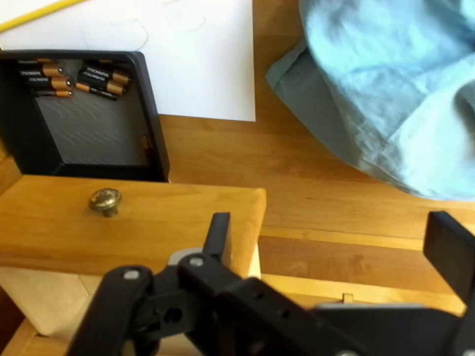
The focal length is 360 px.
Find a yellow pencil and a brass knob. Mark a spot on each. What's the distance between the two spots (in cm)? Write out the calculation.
Yellow pencil: at (38, 16), depth ≈ 36.0 cm
Brass knob: at (105, 200), depth ≈ 24.9 cm
Offset across the image ≈ 21.1 cm
Depth offset = 36.0 − 24.9 = 11.1 cm
Total distance = √(offset across the image² + depth offset²) = √(21.1² + 11.1²) = 23.8 cm
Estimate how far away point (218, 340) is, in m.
0.100
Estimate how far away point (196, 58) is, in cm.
36.4
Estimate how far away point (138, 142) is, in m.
0.430
